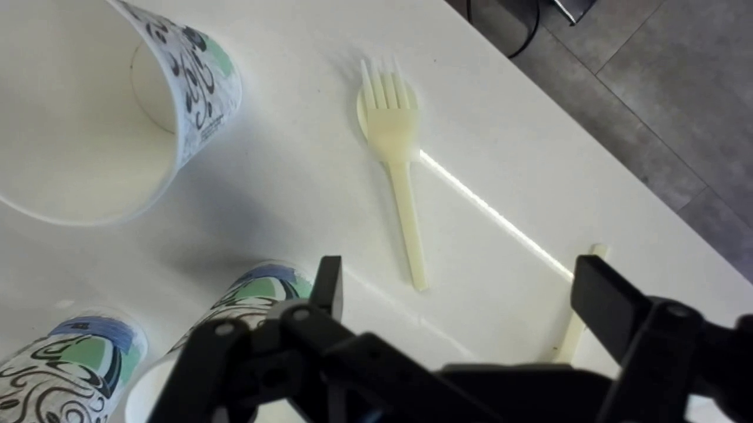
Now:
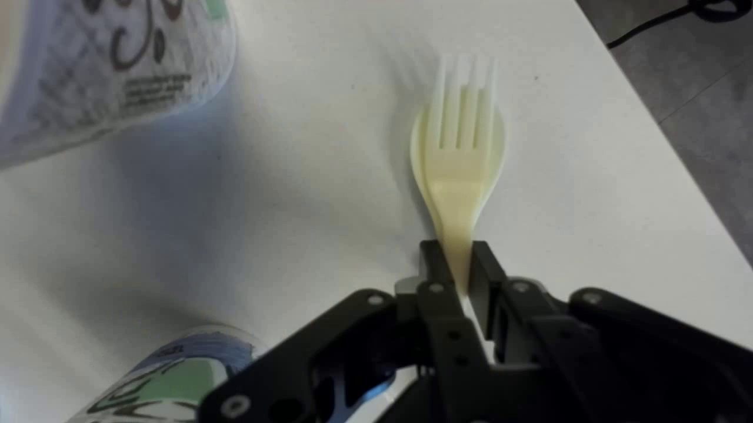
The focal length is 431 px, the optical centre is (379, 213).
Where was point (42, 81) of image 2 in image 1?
[181, 146]
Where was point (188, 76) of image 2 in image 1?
[222, 115]
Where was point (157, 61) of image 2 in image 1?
[210, 116]
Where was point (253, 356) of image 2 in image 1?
[295, 274]
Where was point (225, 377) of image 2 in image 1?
[280, 285]
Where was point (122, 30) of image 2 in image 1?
[198, 112]
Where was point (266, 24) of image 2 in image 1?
[256, 63]
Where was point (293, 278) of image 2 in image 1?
[310, 221]
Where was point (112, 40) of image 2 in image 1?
[196, 118]
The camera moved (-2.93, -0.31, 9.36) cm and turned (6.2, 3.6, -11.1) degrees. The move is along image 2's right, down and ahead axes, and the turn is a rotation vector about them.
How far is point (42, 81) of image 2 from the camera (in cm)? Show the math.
Same point in image 1: (181, 146)
Lens distortion: small
With the camera's turn undone = (181, 146) rotated by (-6.2, -3.6, 11.1) degrees = (163, 152)
Disparity in x = 163 - 42 = 121 px
Pixels from centre = 163 - 379 = -216 px
Depth = (focal length · move right - pixels from centre · move ahead) / disparity = (431 · (-2.93) - (-216) · 9.36) / 121 = (-1262.83 - (-2021.76)) / 121 = 758.93 / 121 = 6.3 cm
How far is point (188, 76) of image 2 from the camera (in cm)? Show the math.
Same point in image 1: (222, 115)
Lens distortion: small
With the camera's turn undone = (222, 115) rotated by (-6.2, -3.6, 11.1) degrees = (212, 130)
Disparity in y = 130 - 76 = 54 px
Pixels from centre = 130 - 213 = -83 px
Depth = (focal length · move down - pixels from centre · move ahead) / disparity = (431 · (-0.31) - (-83) · 9.36) / 54 = (-133.61 - (-776.88)) / 54 = 643.27 / 54 = 11.9 cm
